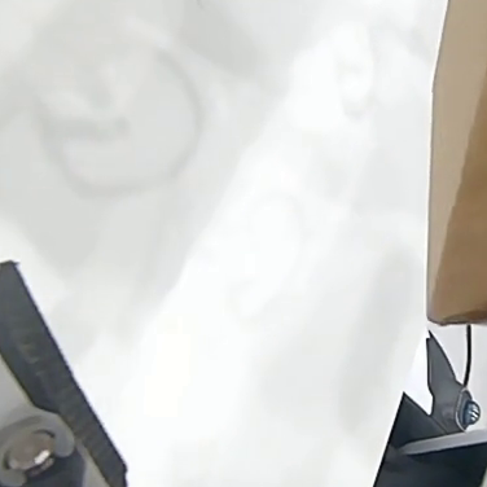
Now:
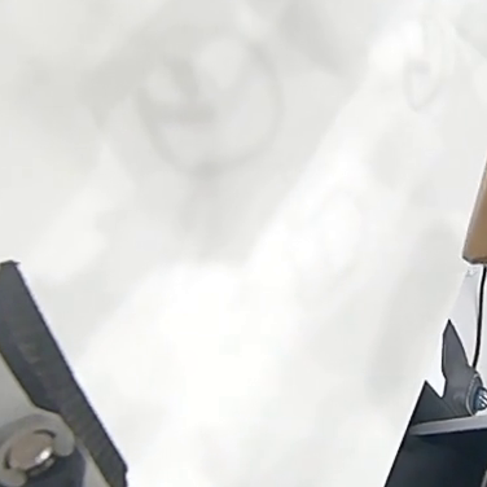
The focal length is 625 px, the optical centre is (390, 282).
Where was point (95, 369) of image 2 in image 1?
hidden
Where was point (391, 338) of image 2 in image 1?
[360, 358]
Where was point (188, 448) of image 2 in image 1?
out of view
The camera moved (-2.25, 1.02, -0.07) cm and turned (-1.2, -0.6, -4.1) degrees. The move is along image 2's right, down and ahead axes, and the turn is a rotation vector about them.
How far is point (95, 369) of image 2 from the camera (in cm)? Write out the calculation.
Match in image 1: hidden, so can't triangulate
Depth ≈ 25.0 cm
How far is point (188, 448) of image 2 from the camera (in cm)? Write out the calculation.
Match in image 1: out of view, so can't triangulate
Depth ≈ 29.4 cm
